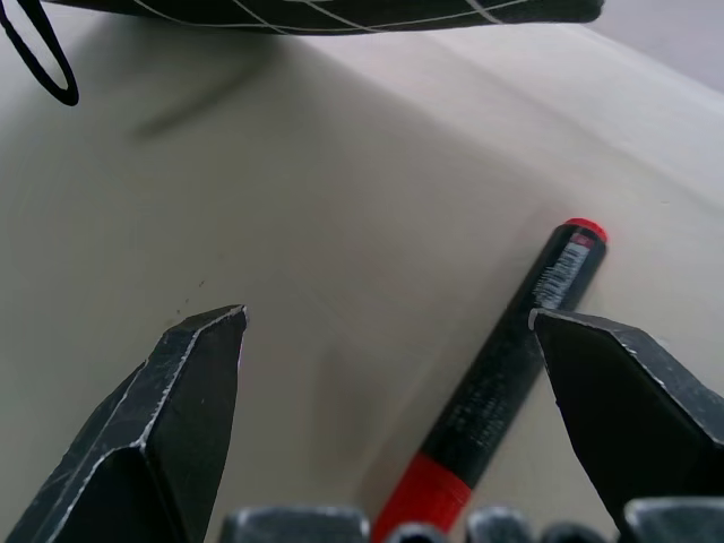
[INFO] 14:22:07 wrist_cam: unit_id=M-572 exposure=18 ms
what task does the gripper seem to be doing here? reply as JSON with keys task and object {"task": "approaching to pick up", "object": "black and red marker"}
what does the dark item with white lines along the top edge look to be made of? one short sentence It looks like it's made of fabric.
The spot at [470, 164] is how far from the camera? Roughly 0.153 m from the viewpoint.
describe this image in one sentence Two dark gripper jaws are open over a pale surface with a black and red marker lying between them, and a dark item with white lines and a black loop sits at the top.
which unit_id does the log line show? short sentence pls The unit_id is M-572.
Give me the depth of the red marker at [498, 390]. Somewhere near 0.120 m.
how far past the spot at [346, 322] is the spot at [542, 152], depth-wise Looks like 0.021 m.
